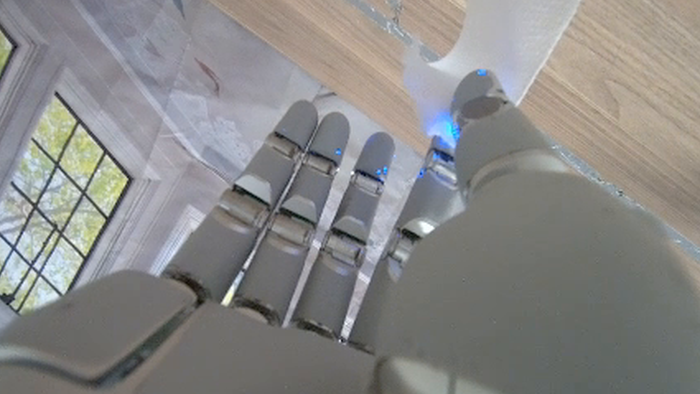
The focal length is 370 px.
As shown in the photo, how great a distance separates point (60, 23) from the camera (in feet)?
1.835

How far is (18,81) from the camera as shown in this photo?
1.824 ft

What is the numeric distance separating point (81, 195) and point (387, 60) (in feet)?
1.641

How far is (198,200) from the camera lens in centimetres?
56.3

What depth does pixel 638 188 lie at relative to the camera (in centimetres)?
33.0

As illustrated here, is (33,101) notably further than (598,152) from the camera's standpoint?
Yes

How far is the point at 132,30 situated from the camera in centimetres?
56.4

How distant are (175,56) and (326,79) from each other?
23.2 centimetres

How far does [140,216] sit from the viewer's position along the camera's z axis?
556 millimetres

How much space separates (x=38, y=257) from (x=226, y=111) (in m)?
0.369

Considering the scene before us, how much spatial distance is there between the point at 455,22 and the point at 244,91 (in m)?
0.378

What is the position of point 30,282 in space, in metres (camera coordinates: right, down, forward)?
(-0.511, 0.126, 0.548)

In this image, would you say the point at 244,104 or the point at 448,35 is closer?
the point at 448,35

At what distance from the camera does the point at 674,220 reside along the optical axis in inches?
13.32

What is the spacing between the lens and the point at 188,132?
1.852 feet

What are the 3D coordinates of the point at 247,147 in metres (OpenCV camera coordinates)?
(-0.160, -0.069, 0.576)

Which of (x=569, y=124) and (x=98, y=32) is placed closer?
(x=569, y=124)

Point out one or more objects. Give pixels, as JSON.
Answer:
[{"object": "bandage", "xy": [521, 0]}]
